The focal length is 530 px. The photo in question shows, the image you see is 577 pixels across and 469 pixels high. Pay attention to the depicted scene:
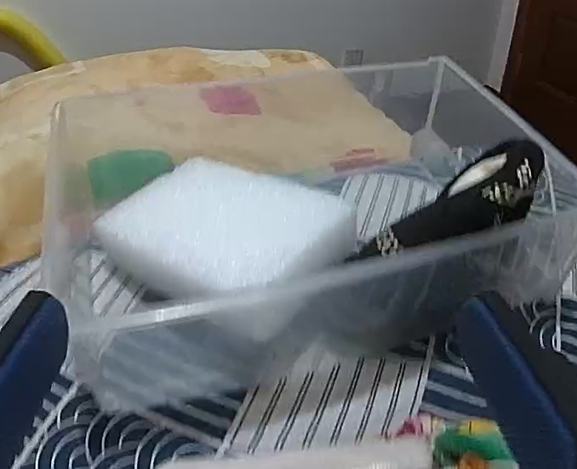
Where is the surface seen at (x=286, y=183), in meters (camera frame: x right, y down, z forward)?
(-0.001, -0.025, 0.260)

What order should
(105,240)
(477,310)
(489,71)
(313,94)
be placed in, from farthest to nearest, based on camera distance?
(489,71), (313,94), (105,240), (477,310)

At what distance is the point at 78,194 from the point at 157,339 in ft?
0.381

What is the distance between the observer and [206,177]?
0.907ft

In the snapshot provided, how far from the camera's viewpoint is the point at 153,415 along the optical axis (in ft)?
0.707

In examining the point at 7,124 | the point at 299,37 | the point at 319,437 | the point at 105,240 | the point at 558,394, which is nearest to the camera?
the point at 558,394

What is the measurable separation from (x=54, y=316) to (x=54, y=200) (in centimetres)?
11.8

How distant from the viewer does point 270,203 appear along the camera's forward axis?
0.248 metres

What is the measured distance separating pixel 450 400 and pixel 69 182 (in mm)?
210

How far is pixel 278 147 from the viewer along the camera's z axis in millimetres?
324

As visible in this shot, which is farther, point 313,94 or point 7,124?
point 7,124

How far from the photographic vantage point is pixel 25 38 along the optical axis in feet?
4.111

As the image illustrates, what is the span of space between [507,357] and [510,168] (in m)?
0.136

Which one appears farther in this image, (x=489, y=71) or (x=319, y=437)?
(x=489, y=71)

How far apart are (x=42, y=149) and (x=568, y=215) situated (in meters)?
0.519

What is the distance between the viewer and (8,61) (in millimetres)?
1279

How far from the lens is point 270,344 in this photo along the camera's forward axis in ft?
0.676

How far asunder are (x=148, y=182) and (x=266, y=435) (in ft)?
0.537

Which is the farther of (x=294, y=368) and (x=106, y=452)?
(x=294, y=368)

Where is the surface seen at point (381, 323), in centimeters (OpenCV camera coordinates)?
(4.1, 4.0, 22.5)

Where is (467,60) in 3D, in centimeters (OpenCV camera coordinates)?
(81.4, -75.9, 215.8)

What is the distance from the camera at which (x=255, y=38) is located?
1.625 metres

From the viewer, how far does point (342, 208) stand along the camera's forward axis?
23.7 centimetres
